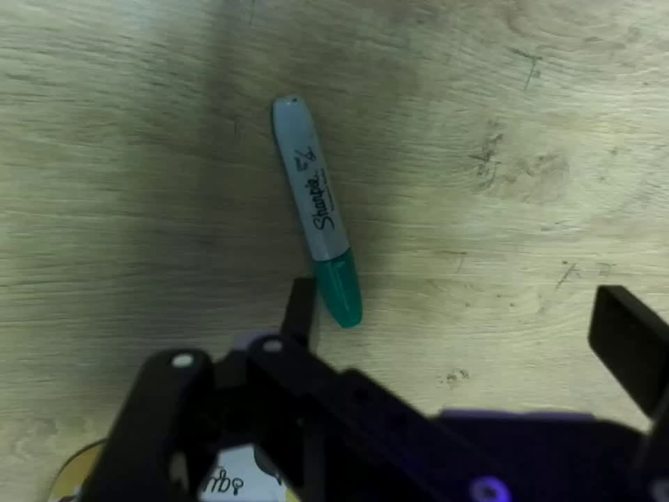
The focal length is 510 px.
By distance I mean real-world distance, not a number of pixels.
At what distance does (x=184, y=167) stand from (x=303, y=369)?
17.4 centimetres

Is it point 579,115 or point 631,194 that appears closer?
point 579,115

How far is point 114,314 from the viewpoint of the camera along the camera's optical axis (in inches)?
10.94

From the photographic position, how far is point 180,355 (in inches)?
4.32

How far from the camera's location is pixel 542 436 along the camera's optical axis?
0.090 metres

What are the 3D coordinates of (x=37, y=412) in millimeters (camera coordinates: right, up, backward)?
(-167, -91, -292)

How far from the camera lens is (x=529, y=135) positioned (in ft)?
0.978

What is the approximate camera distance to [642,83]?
303mm

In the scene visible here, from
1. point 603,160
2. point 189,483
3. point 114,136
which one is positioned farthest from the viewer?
point 603,160

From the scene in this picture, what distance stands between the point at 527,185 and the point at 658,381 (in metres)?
0.207

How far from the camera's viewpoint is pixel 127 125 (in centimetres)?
23.7

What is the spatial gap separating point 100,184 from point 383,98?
0.146m

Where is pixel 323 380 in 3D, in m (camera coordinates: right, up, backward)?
(-0.002, -0.025, -0.097)

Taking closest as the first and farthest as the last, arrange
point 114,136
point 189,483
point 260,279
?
point 189,483, point 114,136, point 260,279

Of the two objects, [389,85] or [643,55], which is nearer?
[389,85]

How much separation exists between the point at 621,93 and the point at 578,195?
6.6 centimetres

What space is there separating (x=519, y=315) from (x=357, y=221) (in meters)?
0.152

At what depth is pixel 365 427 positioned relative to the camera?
0.083 meters

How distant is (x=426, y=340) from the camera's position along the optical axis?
1.145 feet

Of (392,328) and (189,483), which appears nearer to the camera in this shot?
(189,483)

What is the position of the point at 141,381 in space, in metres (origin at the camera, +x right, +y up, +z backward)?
(-0.038, -0.026, -0.103)

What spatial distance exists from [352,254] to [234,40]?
0.433ft

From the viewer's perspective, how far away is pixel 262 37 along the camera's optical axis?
9.31 inches
